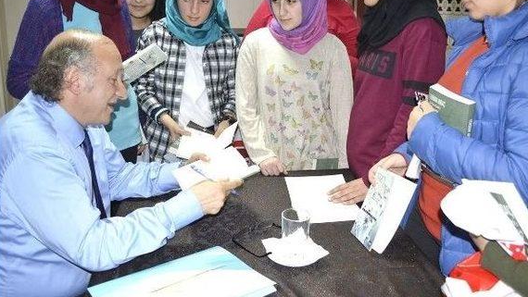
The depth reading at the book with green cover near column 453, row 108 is 5.1 feet.
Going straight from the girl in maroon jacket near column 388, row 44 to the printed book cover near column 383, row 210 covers 2.3 feet.
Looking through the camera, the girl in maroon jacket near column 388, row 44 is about 6.9 feet away.
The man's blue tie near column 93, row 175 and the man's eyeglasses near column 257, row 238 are 1.5 feet apart.
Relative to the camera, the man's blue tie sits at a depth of 5.7 feet.
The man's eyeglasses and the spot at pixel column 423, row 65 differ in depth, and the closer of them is the man's eyeglasses.
